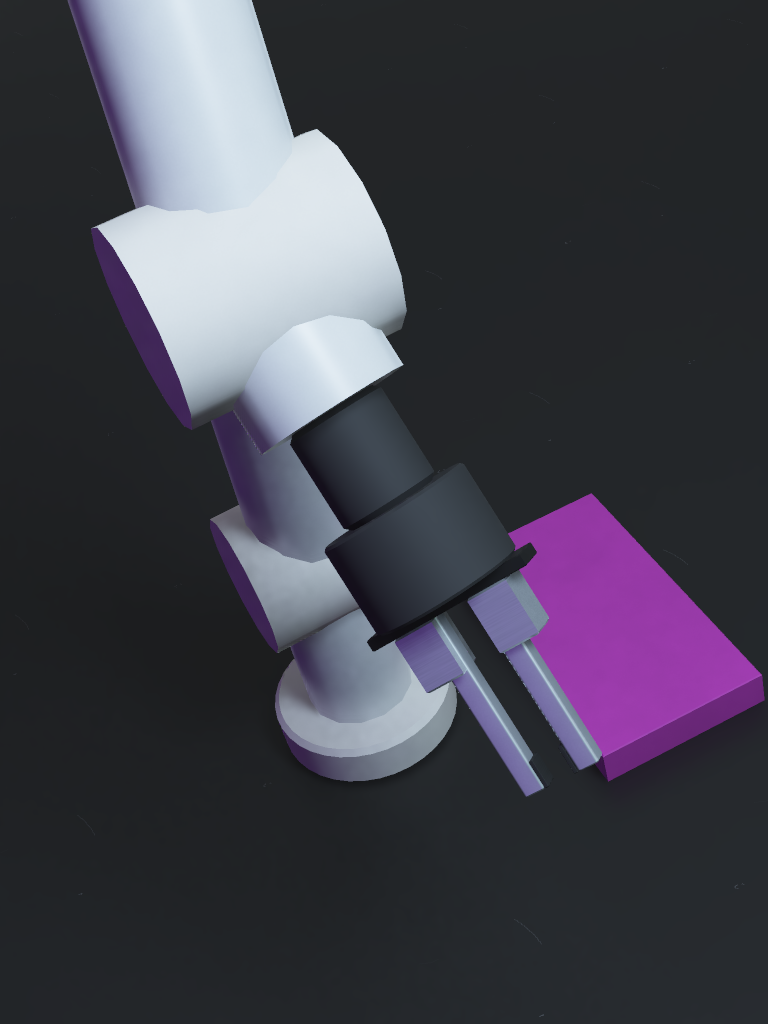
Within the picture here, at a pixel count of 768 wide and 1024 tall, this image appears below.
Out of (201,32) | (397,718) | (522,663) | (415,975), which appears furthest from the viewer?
(397,718)

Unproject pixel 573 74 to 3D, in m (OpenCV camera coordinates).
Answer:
(0.217, -0.502, 1.854)

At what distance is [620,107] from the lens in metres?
1.774

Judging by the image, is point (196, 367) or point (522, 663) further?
point (522, 663)

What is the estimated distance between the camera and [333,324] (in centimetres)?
70.1

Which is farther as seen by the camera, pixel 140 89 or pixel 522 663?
pixel 522 663

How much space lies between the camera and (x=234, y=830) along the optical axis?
1.143 m

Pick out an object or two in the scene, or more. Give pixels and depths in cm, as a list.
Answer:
- box (628,639): 115.7 cm

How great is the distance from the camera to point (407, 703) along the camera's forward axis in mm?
1148

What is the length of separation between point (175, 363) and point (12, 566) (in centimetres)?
78.3

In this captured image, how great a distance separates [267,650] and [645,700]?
31.5 cm

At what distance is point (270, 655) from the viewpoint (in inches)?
49.80

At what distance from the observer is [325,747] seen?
113.5 cm

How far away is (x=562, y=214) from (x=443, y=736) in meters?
0.683

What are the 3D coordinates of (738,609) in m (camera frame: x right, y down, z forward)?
(0.261, 0.072, 1.192)

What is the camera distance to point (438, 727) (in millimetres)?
1149

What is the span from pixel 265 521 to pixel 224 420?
3.53 inches

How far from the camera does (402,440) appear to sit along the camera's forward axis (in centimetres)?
72.0
